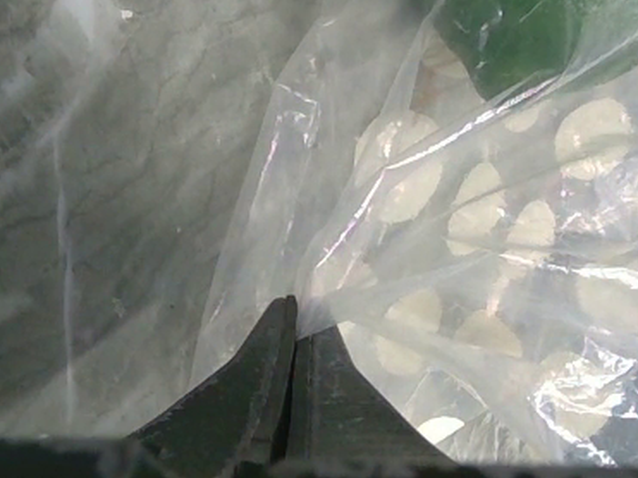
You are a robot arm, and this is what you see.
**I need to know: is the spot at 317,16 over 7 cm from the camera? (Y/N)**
Y.

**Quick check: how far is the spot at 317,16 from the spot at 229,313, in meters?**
Somewhere around 0.071 m.

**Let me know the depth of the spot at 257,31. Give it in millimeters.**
It's roughly 155 mm from the lens.

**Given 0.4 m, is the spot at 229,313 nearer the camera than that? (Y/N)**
Y.

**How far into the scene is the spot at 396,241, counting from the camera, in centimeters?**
I'd say 19.7 cm.

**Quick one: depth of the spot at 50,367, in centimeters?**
14.6 cm from the camera.

